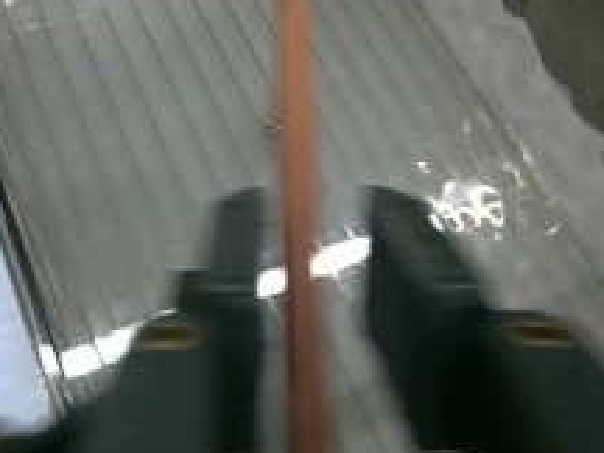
In this image, the depth of the spot at <211, 37> is roughly 21 cm.
The distance between the camera and the spot at <370, 121> comes out to 20 cm.
The range from the camera to the spot at <602, 174> is 18 cm.
The depth of the spot at <85, 362> is 16 cm.
By my estimate, the spot at <359, 194> is 19 cm from the camera.
